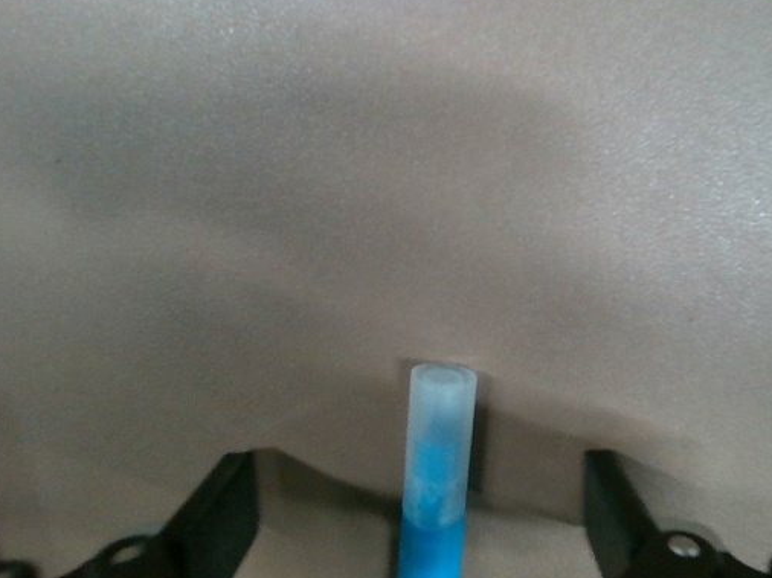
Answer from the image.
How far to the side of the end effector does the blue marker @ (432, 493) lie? 0.2 in to the right
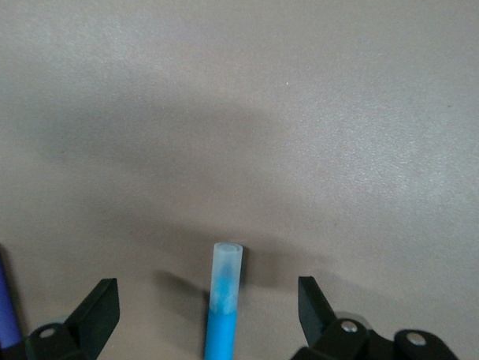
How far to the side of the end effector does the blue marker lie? 0.3 in to the right
